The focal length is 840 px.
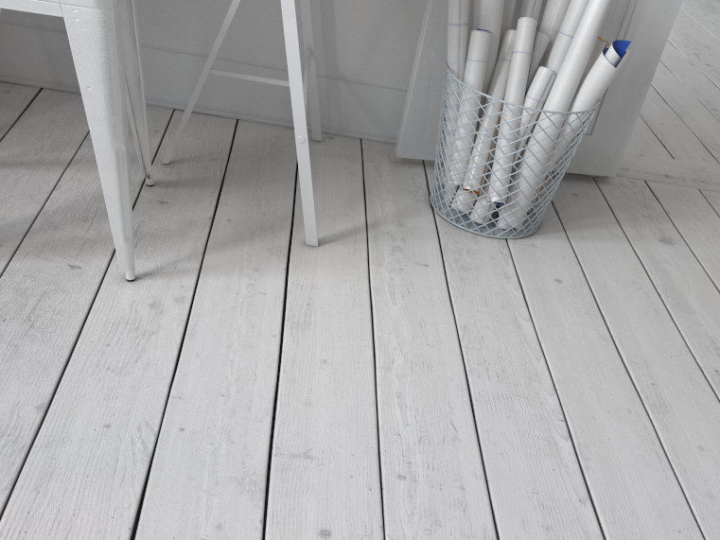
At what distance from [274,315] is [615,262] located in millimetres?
903

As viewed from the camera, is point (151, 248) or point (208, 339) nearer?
point (208, 339)

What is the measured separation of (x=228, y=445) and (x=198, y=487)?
97 millimetres

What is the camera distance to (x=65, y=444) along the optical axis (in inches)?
49.2

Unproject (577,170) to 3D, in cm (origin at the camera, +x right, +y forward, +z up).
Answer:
(62, 239, 28)

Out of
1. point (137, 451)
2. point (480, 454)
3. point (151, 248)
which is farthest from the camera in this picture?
point (151, 248)

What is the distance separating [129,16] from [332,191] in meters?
0.63

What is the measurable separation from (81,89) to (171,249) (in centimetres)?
41

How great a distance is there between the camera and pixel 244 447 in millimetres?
1304

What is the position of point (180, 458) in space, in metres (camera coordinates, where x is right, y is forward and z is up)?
(-0.27, 1.26, -0.28)

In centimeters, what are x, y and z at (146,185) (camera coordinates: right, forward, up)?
(-49, 195, 19)

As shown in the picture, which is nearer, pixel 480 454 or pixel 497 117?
pixel 480 454

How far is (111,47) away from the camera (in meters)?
1.43

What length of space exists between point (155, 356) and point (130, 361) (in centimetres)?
4

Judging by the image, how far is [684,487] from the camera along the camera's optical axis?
1398mm

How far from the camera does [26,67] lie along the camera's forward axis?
2.28m

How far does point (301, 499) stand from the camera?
1.24 metres

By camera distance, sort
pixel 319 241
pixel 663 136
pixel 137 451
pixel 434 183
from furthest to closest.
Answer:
1. pixel 663 136
2. pixel 434 183
3. pixel 319 241
4. pixel 137 451

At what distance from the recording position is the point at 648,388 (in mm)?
1620

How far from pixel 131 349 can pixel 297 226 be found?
57 cm

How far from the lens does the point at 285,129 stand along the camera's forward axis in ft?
7.72

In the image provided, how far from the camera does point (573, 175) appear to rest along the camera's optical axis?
2.45 m

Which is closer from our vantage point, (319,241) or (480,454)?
(480,454)
